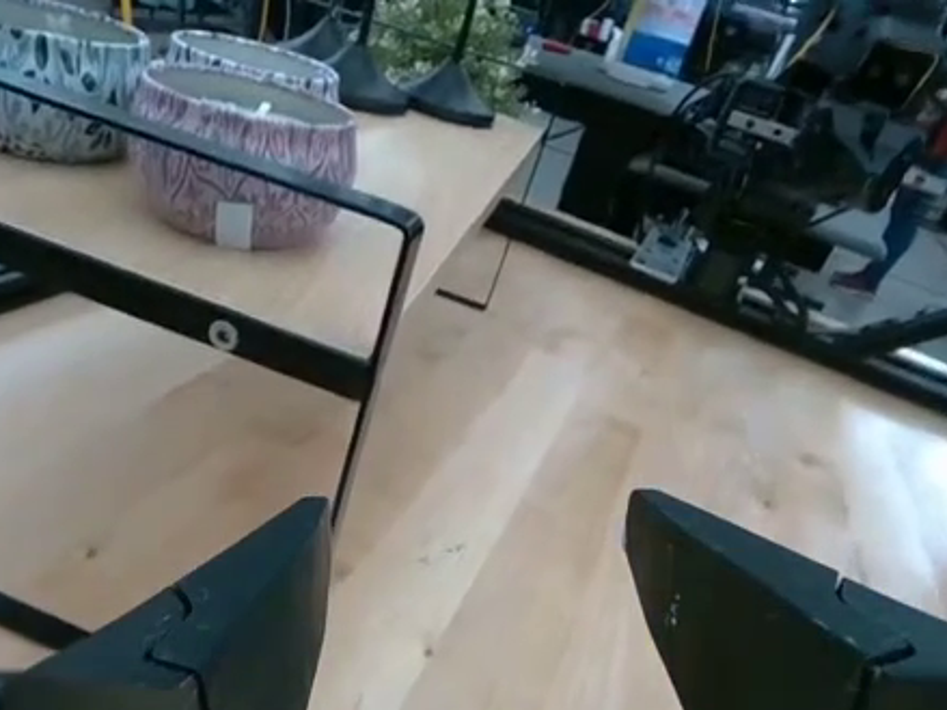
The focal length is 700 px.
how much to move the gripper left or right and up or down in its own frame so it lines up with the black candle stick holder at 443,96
0.9cm to the right, 8.2cm up.
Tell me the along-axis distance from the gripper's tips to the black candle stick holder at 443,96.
About 36.5cm.
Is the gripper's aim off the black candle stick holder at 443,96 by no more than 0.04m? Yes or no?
No.
